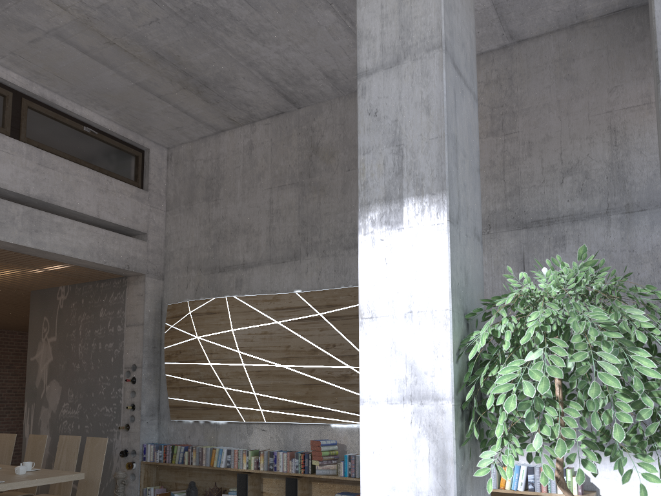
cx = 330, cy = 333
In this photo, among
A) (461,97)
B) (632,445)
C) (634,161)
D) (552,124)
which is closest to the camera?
(632,445)

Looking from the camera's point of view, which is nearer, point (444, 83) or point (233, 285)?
point (444, 83)

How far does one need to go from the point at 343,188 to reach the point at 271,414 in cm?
274

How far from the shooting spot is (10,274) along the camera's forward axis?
7.62m

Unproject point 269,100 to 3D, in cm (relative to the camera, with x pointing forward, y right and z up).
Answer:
(673, -73, 277)

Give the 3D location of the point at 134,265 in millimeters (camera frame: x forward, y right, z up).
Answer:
(7399, -2561, 883)

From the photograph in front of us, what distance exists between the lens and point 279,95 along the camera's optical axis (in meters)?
6.63

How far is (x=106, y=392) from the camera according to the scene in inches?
304

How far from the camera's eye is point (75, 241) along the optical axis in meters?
6.65

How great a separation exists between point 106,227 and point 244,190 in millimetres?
1867

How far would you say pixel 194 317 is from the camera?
7.05 metres

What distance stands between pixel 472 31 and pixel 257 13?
10.4ft

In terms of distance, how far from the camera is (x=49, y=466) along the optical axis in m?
8.18

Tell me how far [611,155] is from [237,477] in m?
5.08

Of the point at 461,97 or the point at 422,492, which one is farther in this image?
the point at 461,97

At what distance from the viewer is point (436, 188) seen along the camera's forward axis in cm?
228

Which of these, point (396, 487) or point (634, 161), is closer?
point (396, 487)

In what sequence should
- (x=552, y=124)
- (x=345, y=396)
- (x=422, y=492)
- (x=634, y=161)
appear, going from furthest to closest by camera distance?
(x=345, y=396) > (x=552, y=124) > (x=634, y=161) > (x=422, y=492)

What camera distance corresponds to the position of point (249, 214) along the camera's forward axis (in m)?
7.17

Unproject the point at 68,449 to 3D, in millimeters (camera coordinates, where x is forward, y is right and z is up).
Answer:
(6511, -3011, -1339)

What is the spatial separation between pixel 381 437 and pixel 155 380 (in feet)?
19.3

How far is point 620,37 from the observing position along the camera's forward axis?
17.0ft

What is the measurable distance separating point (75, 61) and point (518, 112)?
458cm
